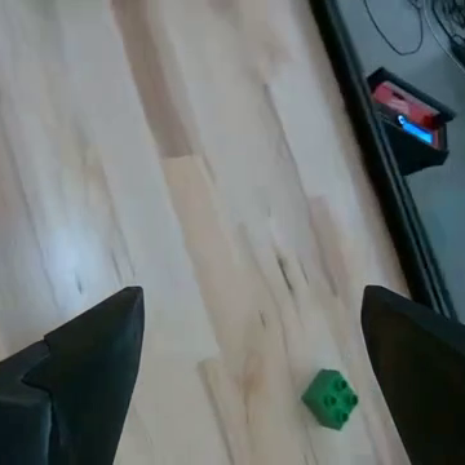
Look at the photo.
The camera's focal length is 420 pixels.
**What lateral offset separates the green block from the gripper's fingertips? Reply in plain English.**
Should be 8.1 cm to the right.

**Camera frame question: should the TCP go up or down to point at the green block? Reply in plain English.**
Down in the wrist-cam view.

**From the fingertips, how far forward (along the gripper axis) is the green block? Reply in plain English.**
15.9 cm forward.

